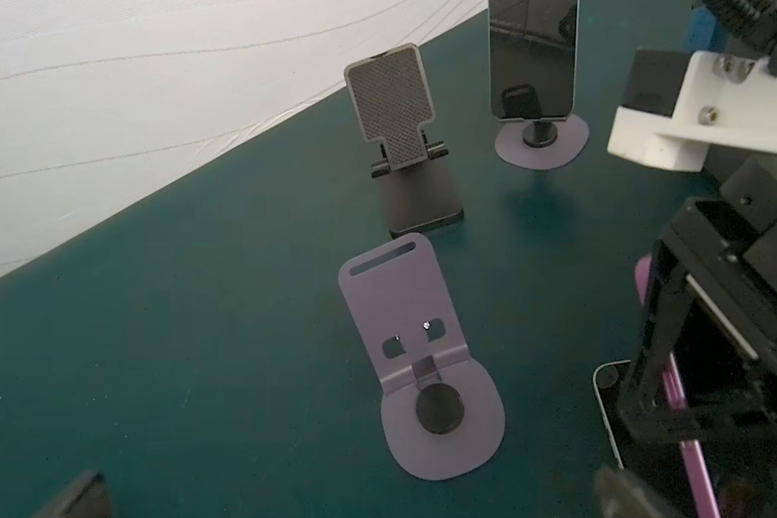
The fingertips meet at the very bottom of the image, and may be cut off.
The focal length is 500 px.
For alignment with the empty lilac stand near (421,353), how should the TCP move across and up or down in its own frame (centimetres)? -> right 4.6 cm, then down 12.3 cm
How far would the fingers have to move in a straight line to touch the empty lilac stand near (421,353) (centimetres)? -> 22.4 cm
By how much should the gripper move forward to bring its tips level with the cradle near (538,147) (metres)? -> 0.396 m
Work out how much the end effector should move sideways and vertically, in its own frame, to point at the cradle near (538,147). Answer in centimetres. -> right 18.6 cm, then down 7.2 cm
